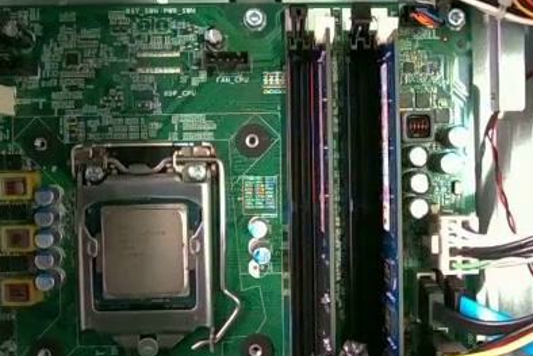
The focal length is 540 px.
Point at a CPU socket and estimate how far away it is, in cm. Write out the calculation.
Position in the image: (144, 248)
Edge pixels: (79, 251), (215, 251)
Span in pixels = 215 - 79 = 136 px
Real span ≈ 4.7 cm
Distance = focal length · real span / span in pixels = 540 · 4.7 / 136 = 18.7 cm
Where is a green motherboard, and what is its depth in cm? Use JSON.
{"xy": [34, 65], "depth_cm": 18.9}
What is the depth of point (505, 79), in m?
0.200
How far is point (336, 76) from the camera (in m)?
0.188
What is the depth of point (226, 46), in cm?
19.2
